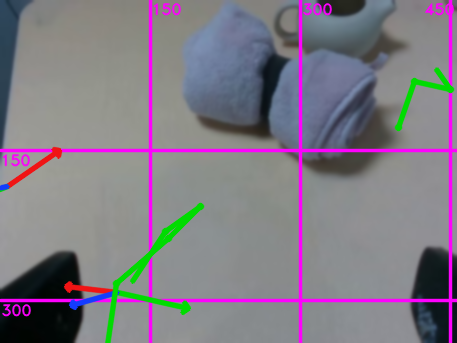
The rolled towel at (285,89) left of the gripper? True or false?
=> false
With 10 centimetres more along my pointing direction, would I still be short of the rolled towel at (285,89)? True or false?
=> true
